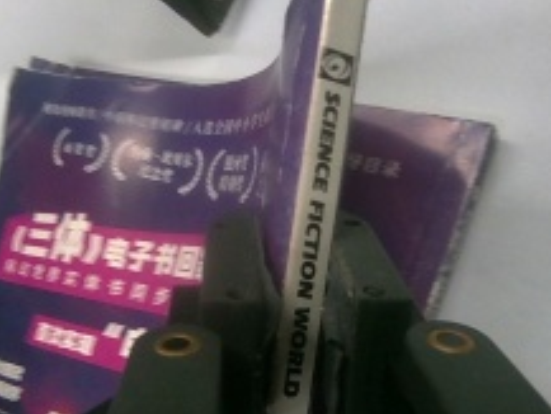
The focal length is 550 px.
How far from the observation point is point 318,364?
0.287ft

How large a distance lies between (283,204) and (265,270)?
0.011m

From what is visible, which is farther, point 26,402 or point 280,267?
point 26,402

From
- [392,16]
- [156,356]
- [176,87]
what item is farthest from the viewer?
[176,87]

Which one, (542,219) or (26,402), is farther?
(26,402)

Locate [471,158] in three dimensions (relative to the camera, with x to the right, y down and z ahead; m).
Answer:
(0.043, -0.011, 0.125)

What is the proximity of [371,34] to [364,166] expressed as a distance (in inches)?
1.83

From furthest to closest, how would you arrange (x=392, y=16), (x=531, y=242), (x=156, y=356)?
(x=392, y=16) > (x=531, y=242) > (x=156, y=356)

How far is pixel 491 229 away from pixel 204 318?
0.270ft

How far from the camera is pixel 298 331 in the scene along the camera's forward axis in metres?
0.084

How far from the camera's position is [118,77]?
0.197 metres

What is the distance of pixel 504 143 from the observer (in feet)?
0.440

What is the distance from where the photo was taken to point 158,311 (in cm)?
15.8

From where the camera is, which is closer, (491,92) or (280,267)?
(280,267)

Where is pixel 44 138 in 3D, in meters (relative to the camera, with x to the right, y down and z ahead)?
(-0.091, -0.027, 0.210)

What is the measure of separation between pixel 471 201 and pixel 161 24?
0.144 metres

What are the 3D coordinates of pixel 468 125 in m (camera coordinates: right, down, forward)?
(0.043, -0.018, 0.128)

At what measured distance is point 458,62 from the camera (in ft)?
0.476

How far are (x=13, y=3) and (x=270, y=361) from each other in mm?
286

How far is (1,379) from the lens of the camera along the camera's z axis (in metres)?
0.186

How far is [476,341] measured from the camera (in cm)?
7.2

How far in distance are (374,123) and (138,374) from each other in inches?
3.77

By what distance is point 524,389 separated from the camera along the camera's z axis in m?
0.063
